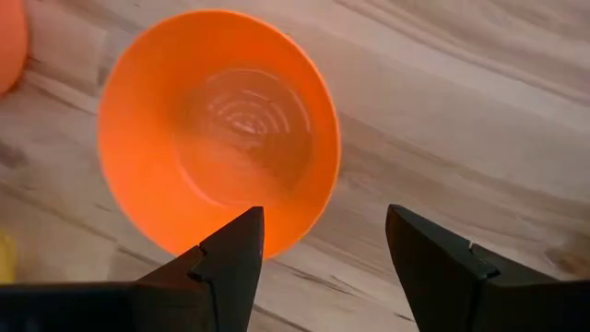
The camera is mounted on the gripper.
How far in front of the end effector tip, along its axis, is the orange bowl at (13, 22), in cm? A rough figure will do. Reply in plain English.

The axial distance from the jaws to the orange bowl at (13, 22) is 10cm.

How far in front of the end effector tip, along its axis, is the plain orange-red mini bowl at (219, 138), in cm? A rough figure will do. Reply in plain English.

The axial distance from the jaws to the plain orange-red mini bowl at (219, 138) is 8cm.

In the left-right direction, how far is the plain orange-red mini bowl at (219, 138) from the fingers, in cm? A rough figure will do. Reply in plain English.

Taken left-right from the claw, the plain orange-red mini bowl at (219, 138) is located 6cm left.

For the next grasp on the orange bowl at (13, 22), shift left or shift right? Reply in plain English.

Aligning the TCP with the orange bowl at (13, 22) requires a shift to the left.

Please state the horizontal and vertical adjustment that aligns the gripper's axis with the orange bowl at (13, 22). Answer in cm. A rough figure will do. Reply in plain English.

The in-plane displacement from the gripper axis to the orange bowl at (13, 22) amounts to 19cm left and 7cm up.

